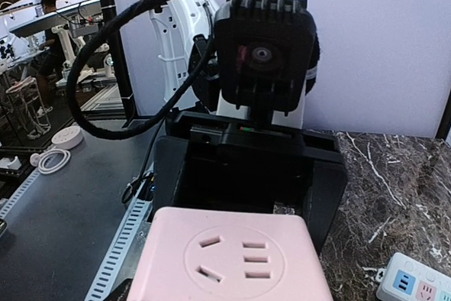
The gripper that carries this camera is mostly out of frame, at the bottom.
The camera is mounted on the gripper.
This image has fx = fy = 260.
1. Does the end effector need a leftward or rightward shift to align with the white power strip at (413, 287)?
right
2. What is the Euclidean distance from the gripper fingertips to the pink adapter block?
1.2 inches
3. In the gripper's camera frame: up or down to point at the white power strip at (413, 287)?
down
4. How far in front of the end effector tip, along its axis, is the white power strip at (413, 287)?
4.4 inches
